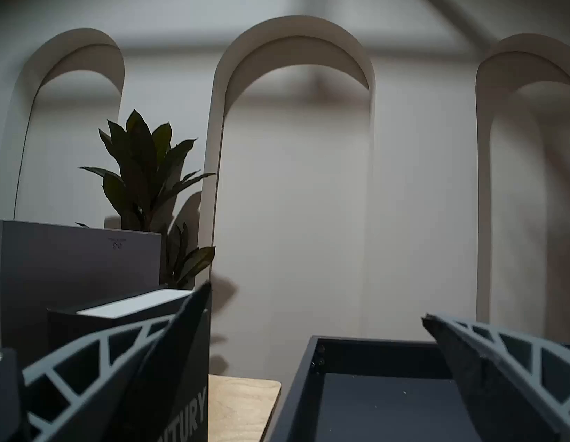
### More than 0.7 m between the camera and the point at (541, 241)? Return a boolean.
true

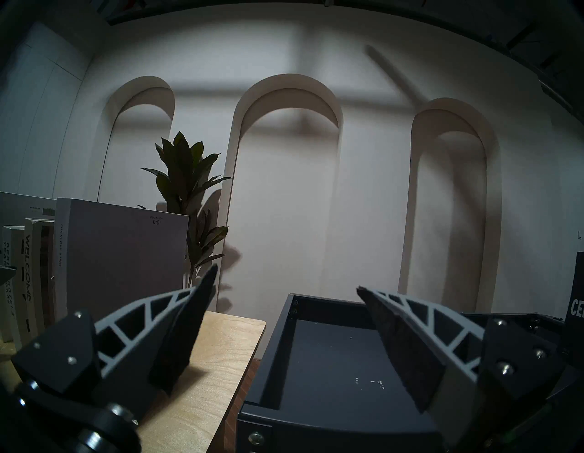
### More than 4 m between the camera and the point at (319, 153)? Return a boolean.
false

